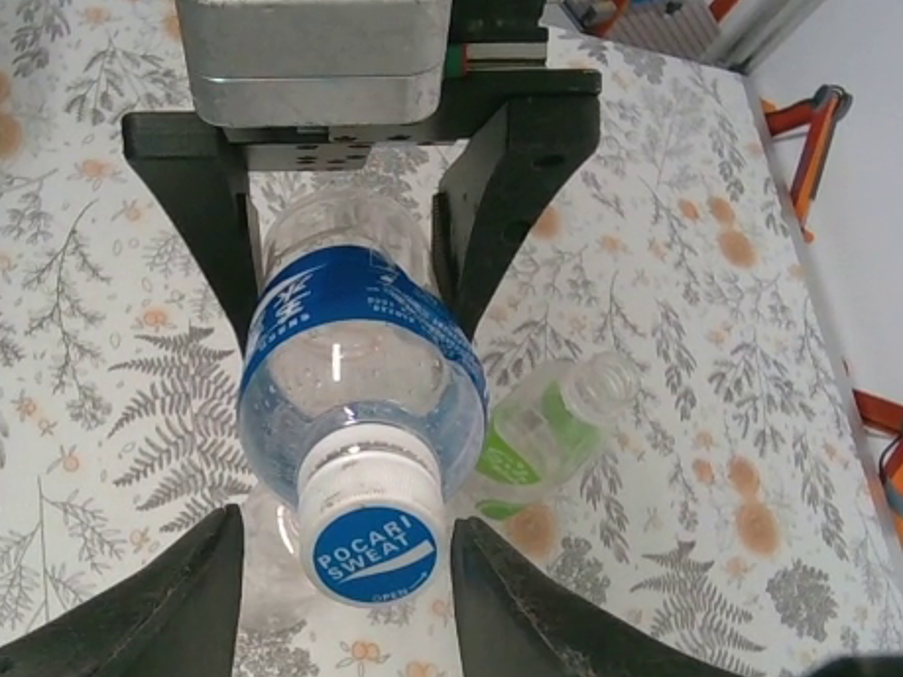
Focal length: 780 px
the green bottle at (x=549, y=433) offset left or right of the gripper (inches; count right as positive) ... +4.0
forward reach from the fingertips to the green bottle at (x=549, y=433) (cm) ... 17.9
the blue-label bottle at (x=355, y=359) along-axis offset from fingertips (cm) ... 4.4
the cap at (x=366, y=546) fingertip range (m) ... 0.005
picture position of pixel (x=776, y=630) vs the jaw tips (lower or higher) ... lower
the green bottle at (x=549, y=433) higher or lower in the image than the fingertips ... higher
